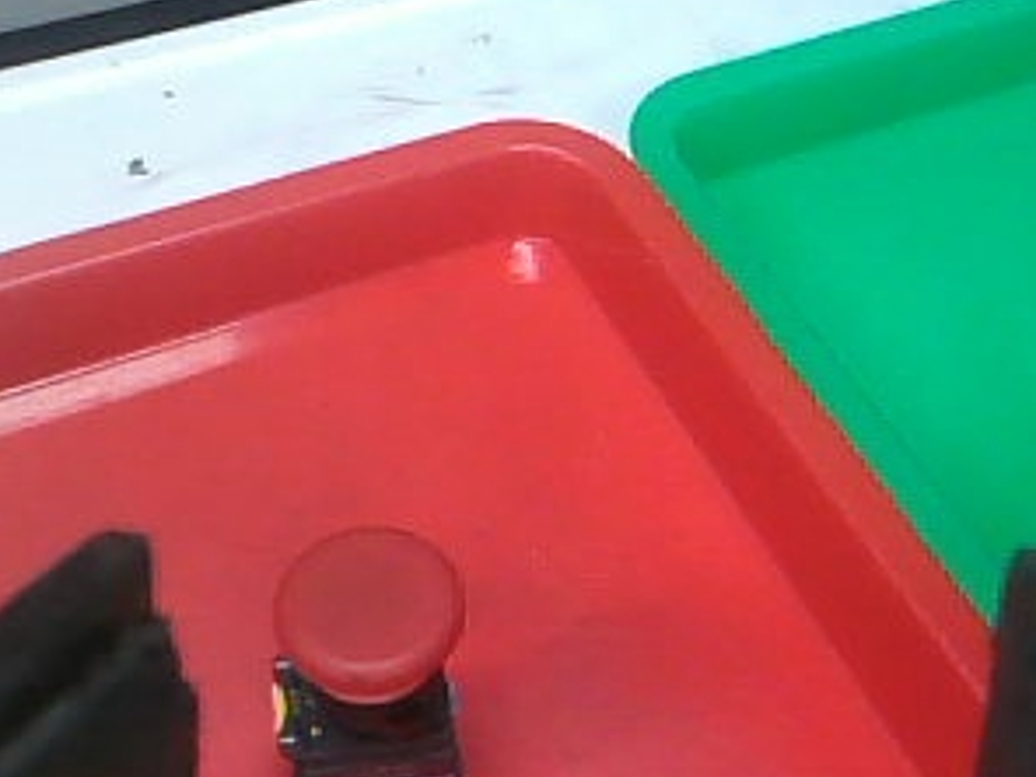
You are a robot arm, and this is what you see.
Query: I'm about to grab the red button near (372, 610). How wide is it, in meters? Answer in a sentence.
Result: The span of the red button near (372, 610) from edge to edge is 0.037 m.
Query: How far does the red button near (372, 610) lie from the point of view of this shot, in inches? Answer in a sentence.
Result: The camera is separated from the red button near (372, 610) by 13.5 in.
